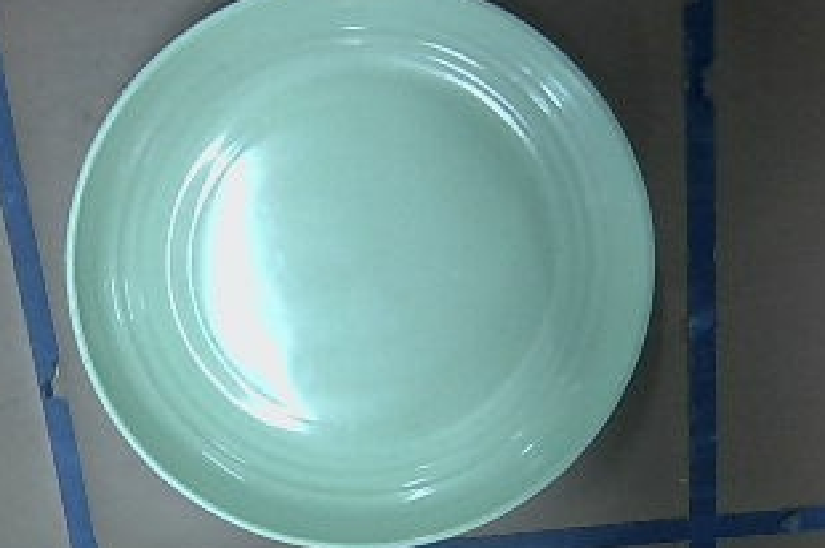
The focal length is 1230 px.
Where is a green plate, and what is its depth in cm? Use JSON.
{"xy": [360, 259], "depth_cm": 43.8}
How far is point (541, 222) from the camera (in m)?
0.428
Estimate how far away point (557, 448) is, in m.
0.452
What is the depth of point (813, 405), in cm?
45.2
